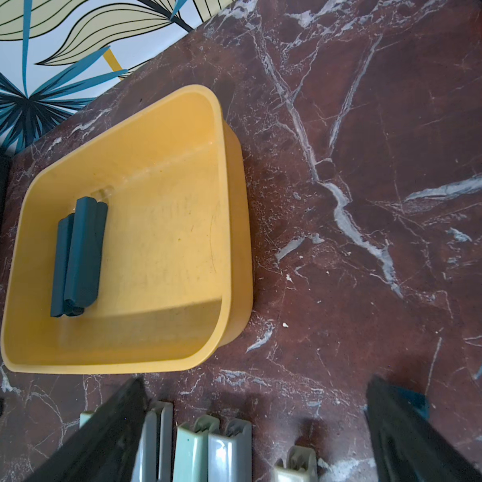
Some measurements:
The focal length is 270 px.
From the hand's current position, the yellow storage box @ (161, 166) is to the left.
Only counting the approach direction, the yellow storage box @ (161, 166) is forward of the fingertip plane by 31 cm.
